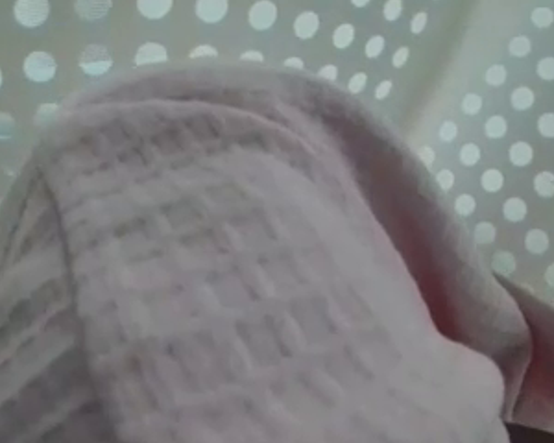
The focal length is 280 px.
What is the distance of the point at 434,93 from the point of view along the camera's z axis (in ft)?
1.106

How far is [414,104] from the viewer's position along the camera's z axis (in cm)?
36.5

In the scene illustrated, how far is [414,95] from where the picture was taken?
14.27 inches

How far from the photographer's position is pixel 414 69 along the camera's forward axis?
0.354 meters

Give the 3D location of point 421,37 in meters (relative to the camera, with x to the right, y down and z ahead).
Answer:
(0.194, -0.253, 0.334)

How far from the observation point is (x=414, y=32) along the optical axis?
1.117 ft

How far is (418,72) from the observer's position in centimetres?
35.1

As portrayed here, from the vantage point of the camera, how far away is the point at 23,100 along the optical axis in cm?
36.9

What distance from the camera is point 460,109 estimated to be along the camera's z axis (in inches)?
12.29

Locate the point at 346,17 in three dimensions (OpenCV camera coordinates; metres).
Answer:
(0.114, -0.336, 0.416)

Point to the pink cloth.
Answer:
[216, 357]
